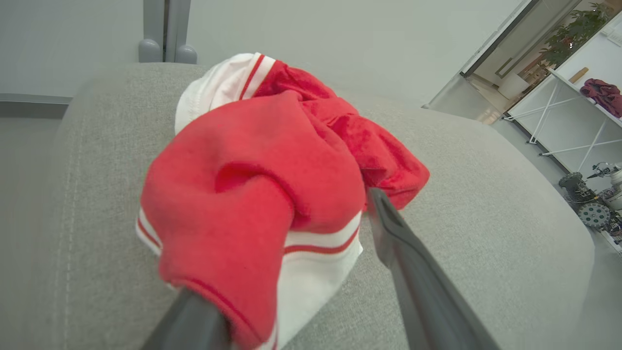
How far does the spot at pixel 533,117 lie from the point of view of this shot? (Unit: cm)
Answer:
Maybe 302.2 cm.
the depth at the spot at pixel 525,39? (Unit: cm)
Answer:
Estimated at 353.5 cm.
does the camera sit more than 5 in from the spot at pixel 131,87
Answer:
Yes
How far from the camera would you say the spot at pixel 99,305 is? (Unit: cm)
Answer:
It's 13.3 cm away.
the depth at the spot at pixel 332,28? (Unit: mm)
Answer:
Roughly 606 mm.
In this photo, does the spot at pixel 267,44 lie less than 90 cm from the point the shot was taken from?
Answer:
Yes
